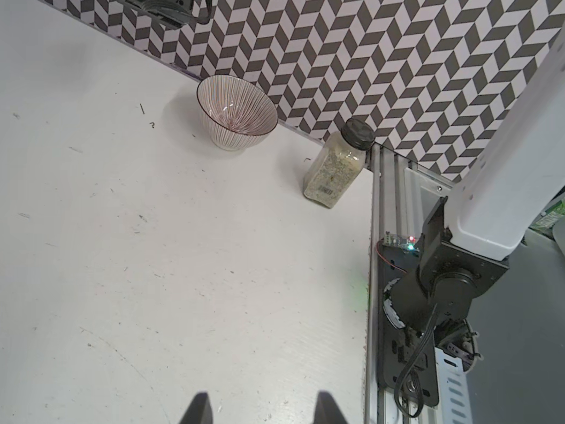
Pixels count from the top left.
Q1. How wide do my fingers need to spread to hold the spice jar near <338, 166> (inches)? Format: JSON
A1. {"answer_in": 2.2}

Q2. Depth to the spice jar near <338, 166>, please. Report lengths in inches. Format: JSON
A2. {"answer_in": 18.5}

